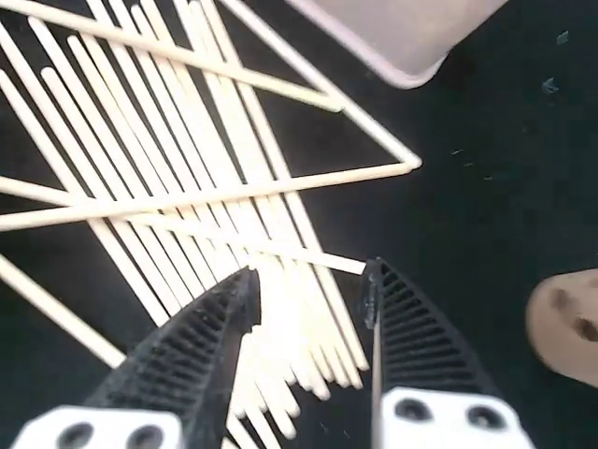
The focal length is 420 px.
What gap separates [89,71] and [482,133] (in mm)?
192

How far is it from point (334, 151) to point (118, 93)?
10.1 cm

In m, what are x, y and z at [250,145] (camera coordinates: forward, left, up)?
(0.196, 0.020, 0.034)

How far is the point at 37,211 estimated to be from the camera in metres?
0.172

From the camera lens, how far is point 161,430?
7.4 centimetres

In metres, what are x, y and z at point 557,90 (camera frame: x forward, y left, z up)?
(0.238, -0.147, 0.072)

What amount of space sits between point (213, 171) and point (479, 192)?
13.5cm

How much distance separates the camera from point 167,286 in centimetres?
18.1

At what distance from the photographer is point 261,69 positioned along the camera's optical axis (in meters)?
0.202

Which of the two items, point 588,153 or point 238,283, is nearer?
point 238,283

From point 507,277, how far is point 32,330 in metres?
0.217

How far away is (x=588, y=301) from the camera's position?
0.625 ft

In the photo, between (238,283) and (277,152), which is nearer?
(238,283)

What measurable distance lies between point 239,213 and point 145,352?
0.328ft

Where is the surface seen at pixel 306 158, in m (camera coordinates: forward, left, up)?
(0.200, -0.006, 0.029)

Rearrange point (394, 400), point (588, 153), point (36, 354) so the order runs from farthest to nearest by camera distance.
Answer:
point (588, 153), point (36, 354), point (394, 400)

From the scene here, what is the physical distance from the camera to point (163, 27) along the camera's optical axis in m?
0.193

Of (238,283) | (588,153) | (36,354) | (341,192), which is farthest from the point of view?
(588,153)

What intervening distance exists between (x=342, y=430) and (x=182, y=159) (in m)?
0.139

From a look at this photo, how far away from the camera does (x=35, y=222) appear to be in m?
0.172

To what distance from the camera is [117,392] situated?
83mm

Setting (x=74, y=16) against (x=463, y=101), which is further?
(x=463, y=101)

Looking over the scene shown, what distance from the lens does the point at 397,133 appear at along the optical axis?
21.2 cm
